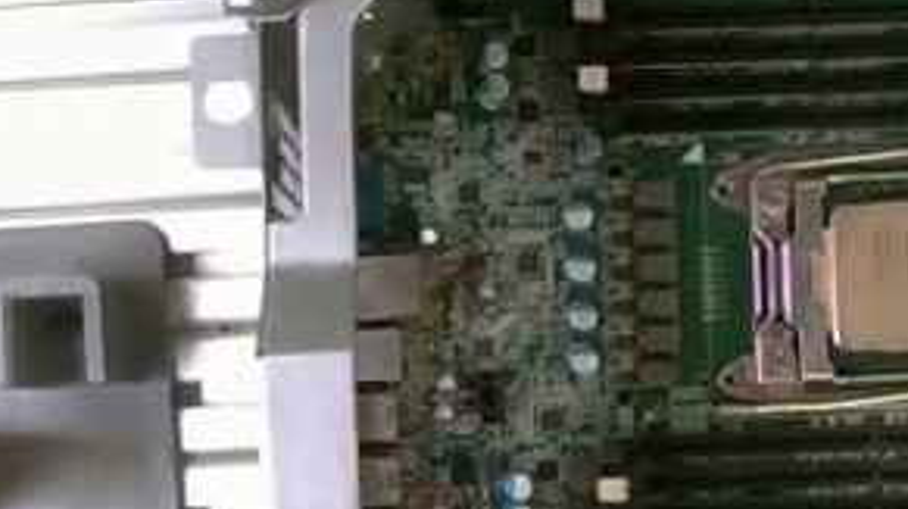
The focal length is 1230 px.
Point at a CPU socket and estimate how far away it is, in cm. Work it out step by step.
Position in the image: (893, 257)
Endpoints: (879, 151), (892, 407)
Span in pixels = sqrt((892 - 879)^2 + (407 - 151)^2) = 256 px
Physical span ≈ 7.5 cm
Depth = focal length * physical span / span in pixels = 1230 * 7.5 / 256 = 36.0 cm
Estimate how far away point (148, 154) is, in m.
0.381
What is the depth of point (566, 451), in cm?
36.2
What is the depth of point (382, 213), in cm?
36.0
